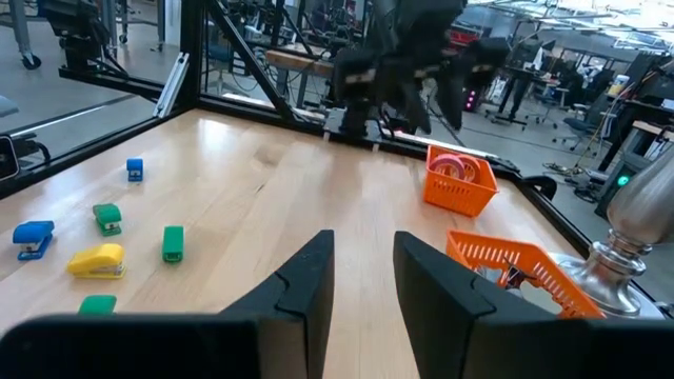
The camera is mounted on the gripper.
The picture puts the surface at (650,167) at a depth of 31.9 centimeters.
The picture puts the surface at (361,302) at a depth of 31.9 centimeters.
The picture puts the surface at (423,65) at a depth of 35.9 centimeters.
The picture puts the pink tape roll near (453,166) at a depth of 58.5 centimeters.
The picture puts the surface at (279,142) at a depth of 65.2 centimeters.
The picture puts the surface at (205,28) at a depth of 67.0 centimeters.
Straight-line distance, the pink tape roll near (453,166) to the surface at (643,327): 58.1 centimeters.
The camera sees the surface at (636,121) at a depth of 329.9 centimeters.
